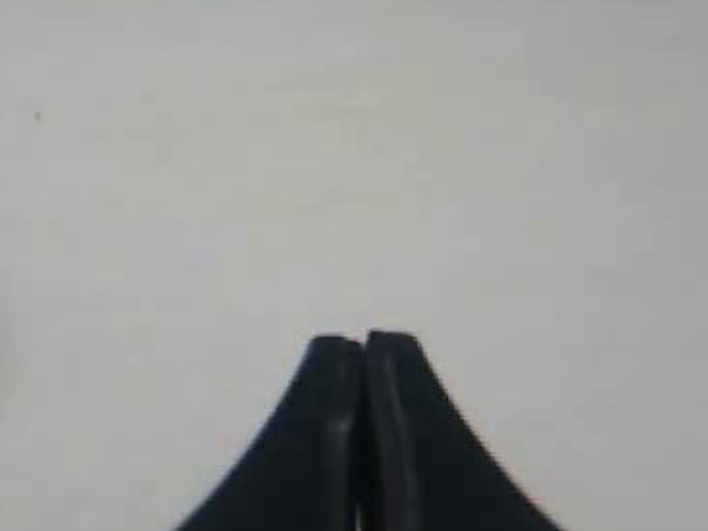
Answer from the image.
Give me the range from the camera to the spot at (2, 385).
365 mm
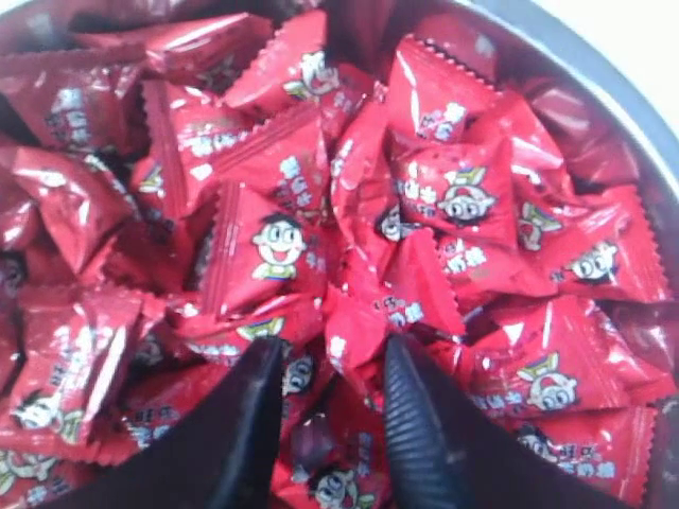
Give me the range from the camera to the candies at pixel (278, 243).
120 mm
